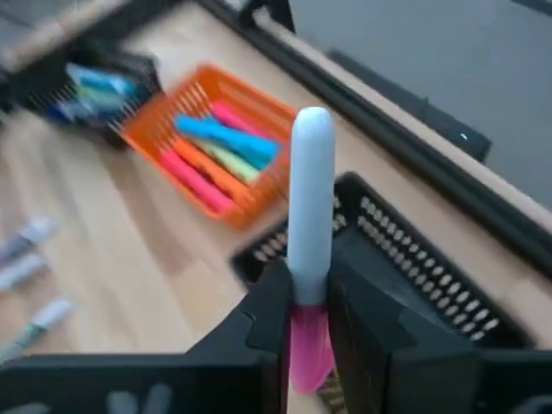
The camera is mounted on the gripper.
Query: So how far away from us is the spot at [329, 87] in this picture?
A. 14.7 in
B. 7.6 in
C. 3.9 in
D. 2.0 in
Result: A
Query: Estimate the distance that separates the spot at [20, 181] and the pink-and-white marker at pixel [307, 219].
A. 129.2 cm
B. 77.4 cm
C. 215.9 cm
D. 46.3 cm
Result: D
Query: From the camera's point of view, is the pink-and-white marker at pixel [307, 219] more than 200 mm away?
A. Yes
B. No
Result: B
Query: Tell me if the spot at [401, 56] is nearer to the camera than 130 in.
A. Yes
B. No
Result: A
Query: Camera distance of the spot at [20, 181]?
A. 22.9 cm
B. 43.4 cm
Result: B
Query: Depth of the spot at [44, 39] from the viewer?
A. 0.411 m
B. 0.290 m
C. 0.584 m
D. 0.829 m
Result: C
